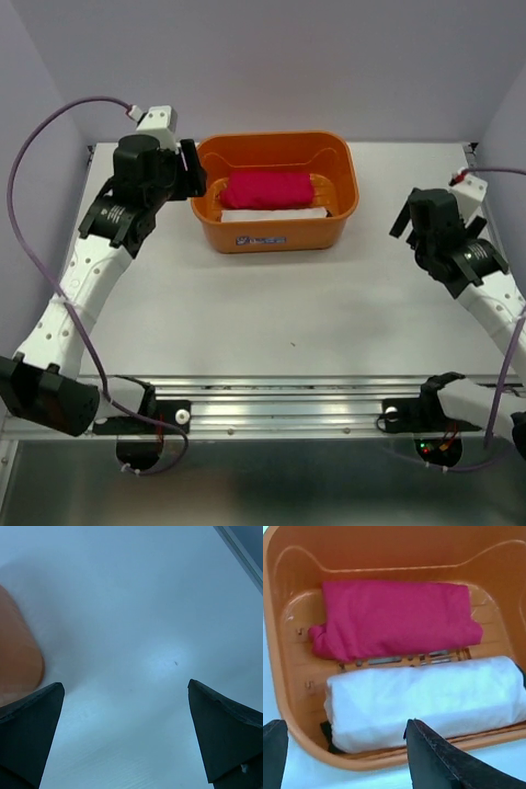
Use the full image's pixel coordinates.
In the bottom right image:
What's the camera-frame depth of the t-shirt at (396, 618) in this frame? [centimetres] 44.7
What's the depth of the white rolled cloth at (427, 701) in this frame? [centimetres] 42.0
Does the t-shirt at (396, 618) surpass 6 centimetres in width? Yep
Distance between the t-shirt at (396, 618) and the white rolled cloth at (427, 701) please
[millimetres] 116
